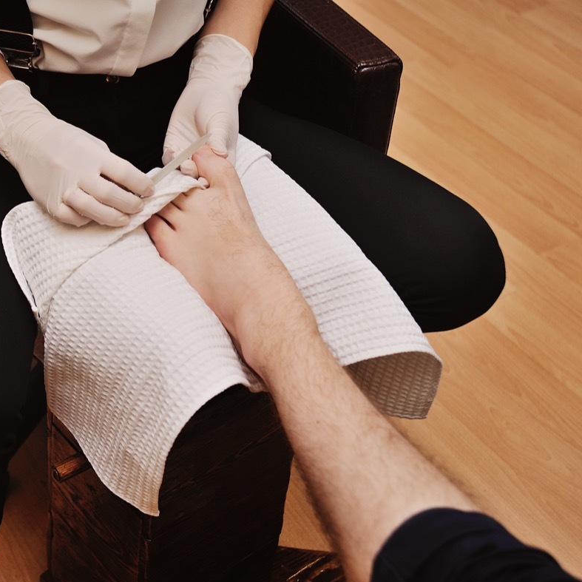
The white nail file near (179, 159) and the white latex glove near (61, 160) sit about 0.13 meters from each other.
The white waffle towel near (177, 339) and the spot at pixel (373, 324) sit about 0.22 meters from each other.
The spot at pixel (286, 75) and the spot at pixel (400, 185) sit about 0.25 meters from each other.
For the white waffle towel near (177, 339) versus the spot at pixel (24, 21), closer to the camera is the white waffle towel near (177, 339).
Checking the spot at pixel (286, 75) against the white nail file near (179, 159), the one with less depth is the white nail file near (179, 159).
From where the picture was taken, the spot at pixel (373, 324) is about 1.32 meters away.
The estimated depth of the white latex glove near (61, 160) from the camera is 1.37 meters.
